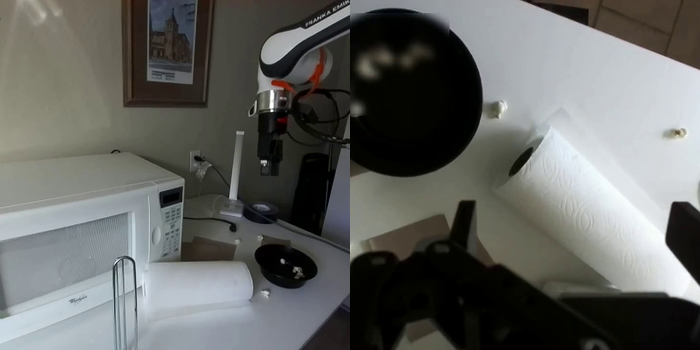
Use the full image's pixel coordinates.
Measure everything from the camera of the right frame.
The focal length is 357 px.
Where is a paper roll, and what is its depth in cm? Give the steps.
Location: (603, 218)
Opposite edges: (575, 254), (623, 196)
Span in pixels = √((623 − 575)² + (254 − 196)²) = 75 px
Real span ≈ 9.9 cm
Distance = focal length × real span / span in pixels = 357 × 9.9 / 75 = 47.1 cm
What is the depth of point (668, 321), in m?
0.09
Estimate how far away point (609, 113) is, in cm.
51.5
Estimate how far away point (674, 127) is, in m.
0.54
